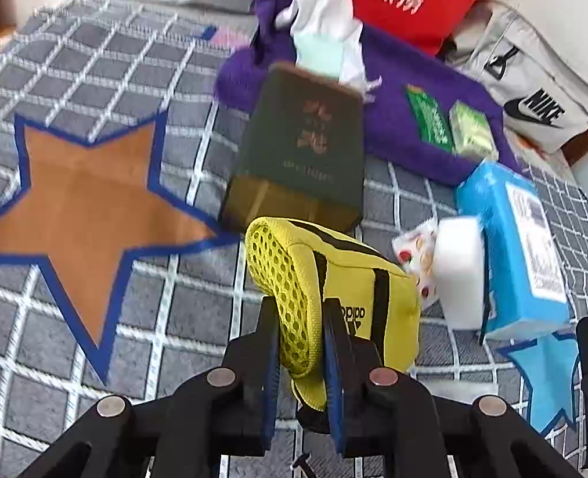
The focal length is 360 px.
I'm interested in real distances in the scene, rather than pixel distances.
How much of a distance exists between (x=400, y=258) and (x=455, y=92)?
314 millimetres

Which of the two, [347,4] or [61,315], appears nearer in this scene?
[61,315]

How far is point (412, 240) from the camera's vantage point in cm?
28.1

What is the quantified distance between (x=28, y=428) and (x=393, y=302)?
20.3 centimetres

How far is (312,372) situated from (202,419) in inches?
2.01

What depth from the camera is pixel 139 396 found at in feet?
0.55

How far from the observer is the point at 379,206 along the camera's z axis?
11.62 inches

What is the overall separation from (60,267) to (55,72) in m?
0.19

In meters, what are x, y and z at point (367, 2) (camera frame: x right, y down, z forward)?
(0.093, -0.298, 0.375)

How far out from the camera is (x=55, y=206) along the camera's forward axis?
0.19 m

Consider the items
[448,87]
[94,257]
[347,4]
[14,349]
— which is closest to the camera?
[14,349]

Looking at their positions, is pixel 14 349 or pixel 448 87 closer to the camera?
pixel 14 349

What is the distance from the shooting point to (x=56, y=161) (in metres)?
0.21

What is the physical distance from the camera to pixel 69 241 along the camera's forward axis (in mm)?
189

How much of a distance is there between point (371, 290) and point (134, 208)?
0.16 meters

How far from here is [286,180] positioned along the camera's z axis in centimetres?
19.3

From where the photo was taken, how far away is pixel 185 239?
0.22 m

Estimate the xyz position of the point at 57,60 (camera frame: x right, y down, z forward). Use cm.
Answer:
(-21.8, -15.9, 24.2)

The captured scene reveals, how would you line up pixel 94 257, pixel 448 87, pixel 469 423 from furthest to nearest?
1. pixel 448 87
2. pixel 94 257
3. pixel 469 423

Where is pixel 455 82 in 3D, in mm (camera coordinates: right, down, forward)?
(230, -220, 437)

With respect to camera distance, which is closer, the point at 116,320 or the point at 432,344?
the point at 116,320

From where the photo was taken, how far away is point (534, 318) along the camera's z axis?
229mm

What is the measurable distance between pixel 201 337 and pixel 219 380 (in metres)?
0.13
